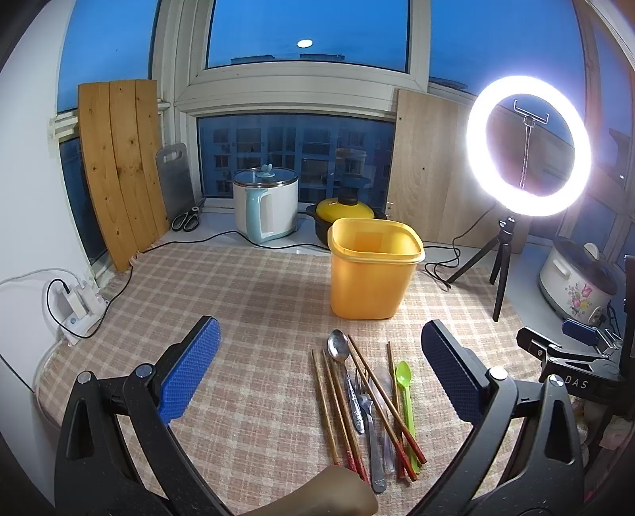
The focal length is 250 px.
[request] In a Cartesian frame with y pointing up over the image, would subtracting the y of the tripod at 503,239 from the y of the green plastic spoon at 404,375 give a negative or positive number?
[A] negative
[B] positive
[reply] [A] negative
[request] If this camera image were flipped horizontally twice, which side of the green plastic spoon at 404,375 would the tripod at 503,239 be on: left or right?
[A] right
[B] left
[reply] [A] right
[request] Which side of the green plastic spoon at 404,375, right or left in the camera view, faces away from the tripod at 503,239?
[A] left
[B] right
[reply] [A] left
